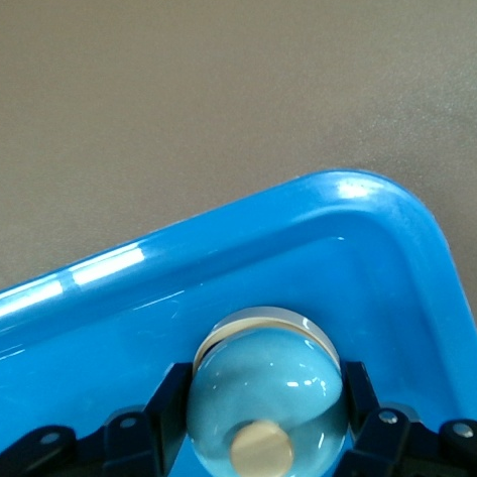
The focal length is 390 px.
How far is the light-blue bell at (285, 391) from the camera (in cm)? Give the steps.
Physical size ≈ 5.1 cm
Edges: (189, 391), (344, 391)
Apparent size = 344 - 189 = 155 px
Depth = focal length * physical size / apparent size = 390 * 5.1 / 155 = 12.8 cm
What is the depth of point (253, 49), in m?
0.15
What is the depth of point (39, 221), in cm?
16.1
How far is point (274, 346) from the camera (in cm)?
12.6
